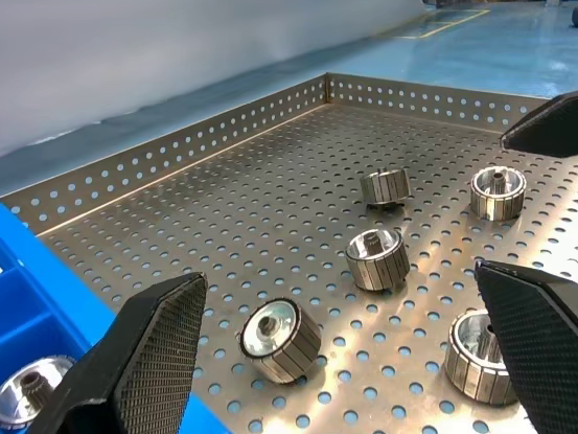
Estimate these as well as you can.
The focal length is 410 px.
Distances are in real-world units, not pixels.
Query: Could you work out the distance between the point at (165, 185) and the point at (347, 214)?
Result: 7.3 in
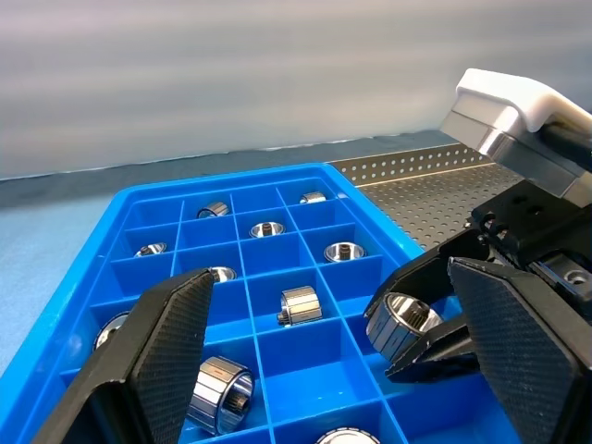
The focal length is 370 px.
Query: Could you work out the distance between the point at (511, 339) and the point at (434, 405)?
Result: 4.5 in
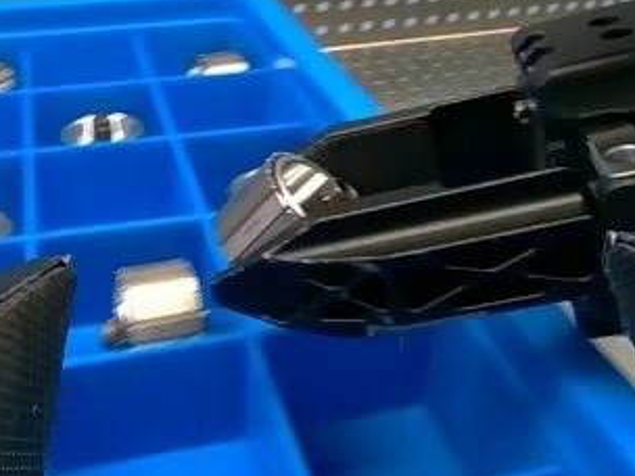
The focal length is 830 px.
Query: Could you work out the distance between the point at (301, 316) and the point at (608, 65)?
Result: 2.8 in
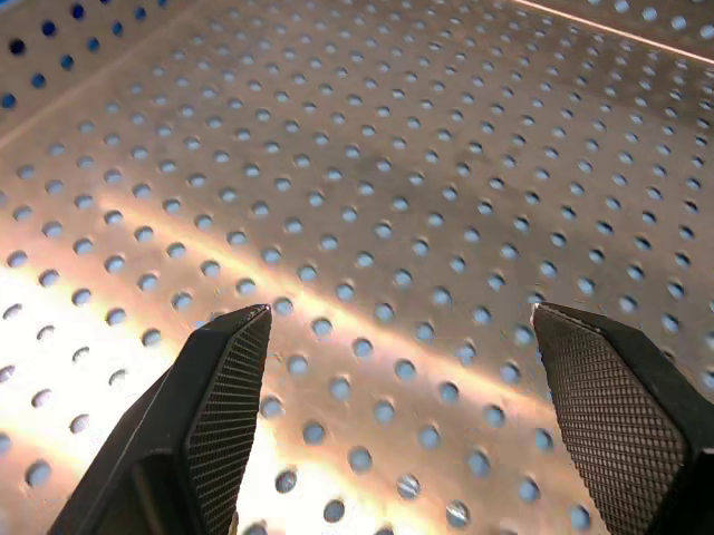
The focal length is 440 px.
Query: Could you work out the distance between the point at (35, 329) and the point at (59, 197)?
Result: 2.5 in
